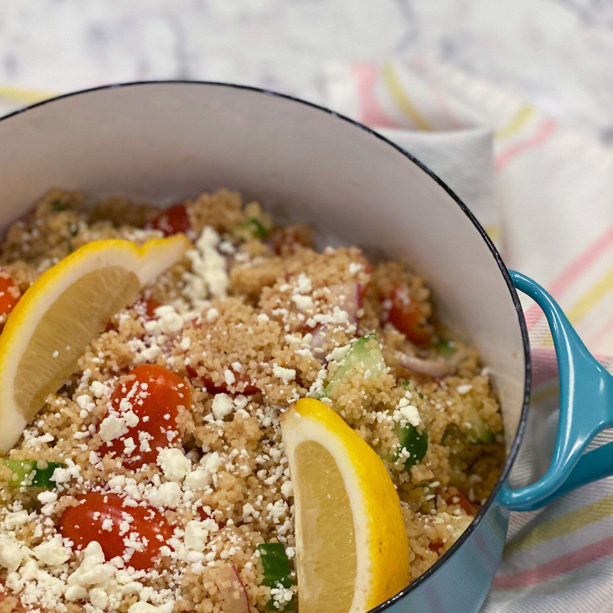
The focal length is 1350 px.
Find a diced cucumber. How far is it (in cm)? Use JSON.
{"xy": [276, 571], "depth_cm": 40.1}
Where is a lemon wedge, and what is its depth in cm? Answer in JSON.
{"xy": [341, 520], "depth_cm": 39.0}
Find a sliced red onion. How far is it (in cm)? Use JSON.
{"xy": [234, 603], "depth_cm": 39.2}
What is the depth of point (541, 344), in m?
0.47
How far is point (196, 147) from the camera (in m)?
0.50
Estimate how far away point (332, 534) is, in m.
0.39
